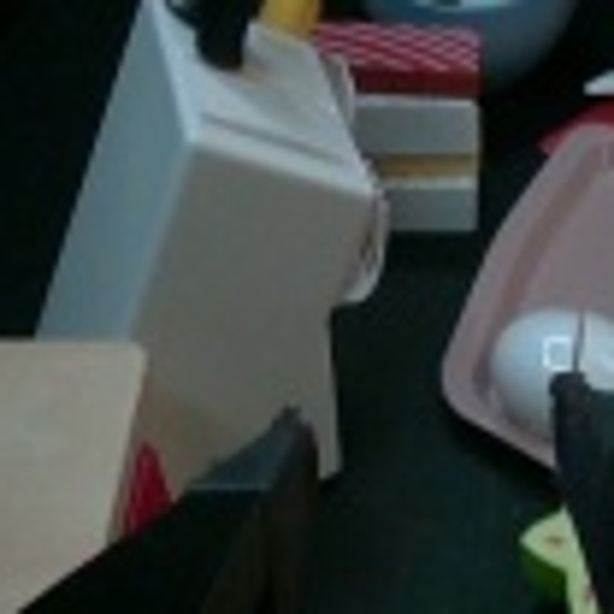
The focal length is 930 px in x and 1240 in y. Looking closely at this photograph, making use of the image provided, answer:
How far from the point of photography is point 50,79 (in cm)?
52.6

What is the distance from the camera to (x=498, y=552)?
334 millimetres

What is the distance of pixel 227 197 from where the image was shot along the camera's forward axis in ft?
0.870

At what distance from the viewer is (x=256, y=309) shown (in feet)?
0.948

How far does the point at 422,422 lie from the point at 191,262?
0.435 feet

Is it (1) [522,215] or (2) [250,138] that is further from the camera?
(1) [522,215]

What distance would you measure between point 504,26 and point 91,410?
0.863 feet

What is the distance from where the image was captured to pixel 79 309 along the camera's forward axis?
1.035 feet

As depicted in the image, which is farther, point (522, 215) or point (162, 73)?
point (522, 215)

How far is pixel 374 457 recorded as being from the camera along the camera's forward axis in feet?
1.196

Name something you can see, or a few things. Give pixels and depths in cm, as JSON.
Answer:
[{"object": "white knife block", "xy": [250, 215], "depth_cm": 27.1}]

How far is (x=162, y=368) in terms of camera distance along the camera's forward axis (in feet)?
0.945

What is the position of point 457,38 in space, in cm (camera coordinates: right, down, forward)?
(6.6, -8.8, 39.8)

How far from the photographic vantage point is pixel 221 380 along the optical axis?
0.298 m

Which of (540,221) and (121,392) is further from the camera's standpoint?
(540,221)

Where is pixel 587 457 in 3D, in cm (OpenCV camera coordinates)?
(3.1, 1.3, 10.1)

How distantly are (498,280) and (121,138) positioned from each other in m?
0.165

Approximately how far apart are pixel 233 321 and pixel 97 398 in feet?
0.173
